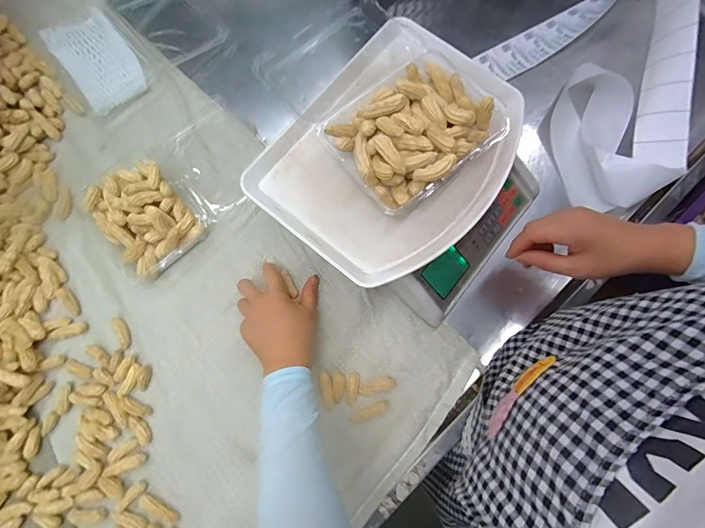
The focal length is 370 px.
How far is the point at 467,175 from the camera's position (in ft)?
1.38

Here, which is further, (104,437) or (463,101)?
(104,437)

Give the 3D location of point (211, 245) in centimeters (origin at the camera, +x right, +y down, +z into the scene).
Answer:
(-20.1, -2.7, 52.5)

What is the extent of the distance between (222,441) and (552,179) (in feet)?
1.89

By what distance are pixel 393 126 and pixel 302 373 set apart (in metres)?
0.28

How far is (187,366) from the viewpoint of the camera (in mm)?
489

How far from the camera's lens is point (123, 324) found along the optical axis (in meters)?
0.50

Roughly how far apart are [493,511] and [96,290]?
0.54 metres

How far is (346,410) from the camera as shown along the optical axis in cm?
47.5

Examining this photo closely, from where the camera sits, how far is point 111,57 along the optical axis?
1.856 feet

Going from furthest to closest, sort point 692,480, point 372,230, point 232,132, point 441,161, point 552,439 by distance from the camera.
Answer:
1. point 232,132
2. point 372,230
3. point 441,161
4. point 552,439
5. point 692,480

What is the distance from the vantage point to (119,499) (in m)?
0.45

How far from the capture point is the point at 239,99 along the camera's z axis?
1.871ft

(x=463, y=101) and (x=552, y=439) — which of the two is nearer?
(x=552, y=439)

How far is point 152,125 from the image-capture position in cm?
56.7

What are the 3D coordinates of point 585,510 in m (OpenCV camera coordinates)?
(0.115, 0.122, 0.181)

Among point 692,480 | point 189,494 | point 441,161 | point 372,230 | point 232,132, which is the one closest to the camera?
point 692,480

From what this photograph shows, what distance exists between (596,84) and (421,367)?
46.3 centimetres

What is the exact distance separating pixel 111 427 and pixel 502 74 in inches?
29.25

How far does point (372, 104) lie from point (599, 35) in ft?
1.49

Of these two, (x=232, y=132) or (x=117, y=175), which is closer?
(x=117, y=175)

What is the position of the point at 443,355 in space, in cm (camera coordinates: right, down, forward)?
(11.7, 11.8, 47.5)

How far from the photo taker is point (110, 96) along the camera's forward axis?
566 millimetres
